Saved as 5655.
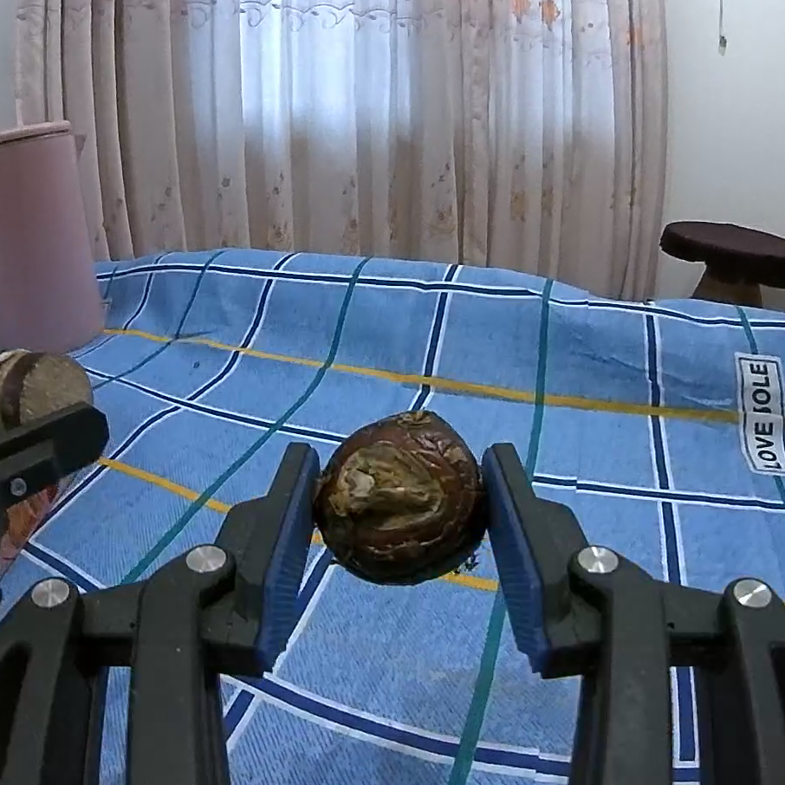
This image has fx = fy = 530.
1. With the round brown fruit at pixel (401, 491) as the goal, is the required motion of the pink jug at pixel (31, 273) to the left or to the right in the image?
right
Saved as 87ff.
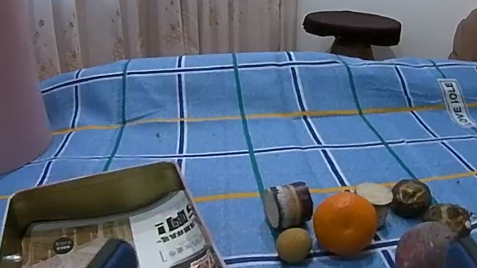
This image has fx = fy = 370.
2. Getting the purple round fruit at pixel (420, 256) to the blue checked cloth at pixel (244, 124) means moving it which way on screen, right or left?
left
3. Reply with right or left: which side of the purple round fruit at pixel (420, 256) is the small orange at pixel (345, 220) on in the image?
left
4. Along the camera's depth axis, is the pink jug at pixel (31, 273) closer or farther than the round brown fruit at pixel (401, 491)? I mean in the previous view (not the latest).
farther
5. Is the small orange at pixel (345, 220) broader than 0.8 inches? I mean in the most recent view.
yep
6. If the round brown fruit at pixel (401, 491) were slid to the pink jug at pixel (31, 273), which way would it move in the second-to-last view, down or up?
up
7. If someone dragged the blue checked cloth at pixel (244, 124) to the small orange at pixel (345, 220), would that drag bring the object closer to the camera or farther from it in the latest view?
closer
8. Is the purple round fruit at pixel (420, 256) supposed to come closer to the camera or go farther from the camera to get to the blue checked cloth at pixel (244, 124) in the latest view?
farther
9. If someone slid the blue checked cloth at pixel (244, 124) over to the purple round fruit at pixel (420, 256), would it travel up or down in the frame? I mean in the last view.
down
